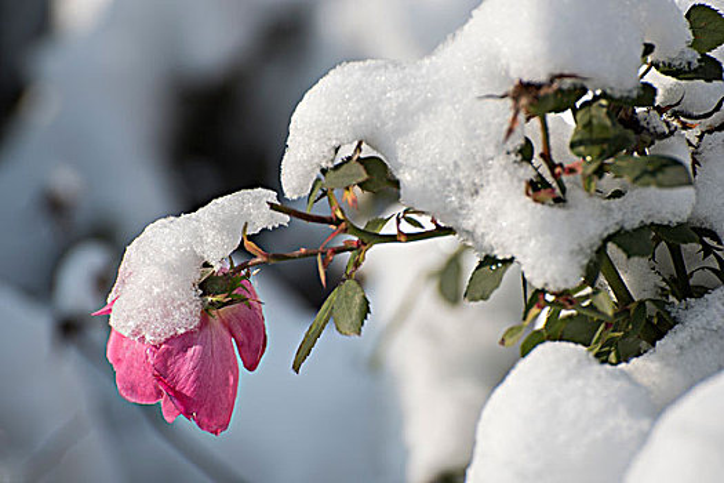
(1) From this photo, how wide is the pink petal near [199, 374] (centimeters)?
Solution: Approx. 2.9 cm
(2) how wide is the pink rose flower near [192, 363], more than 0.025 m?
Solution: Yes
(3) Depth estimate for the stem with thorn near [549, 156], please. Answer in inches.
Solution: Approx. 14.1 in
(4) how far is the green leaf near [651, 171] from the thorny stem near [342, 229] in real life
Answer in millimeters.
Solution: Approx. 111 mm
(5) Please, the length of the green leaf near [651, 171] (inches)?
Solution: Approx. 1.0 in
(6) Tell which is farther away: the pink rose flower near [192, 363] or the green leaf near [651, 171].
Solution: The pink rose flower
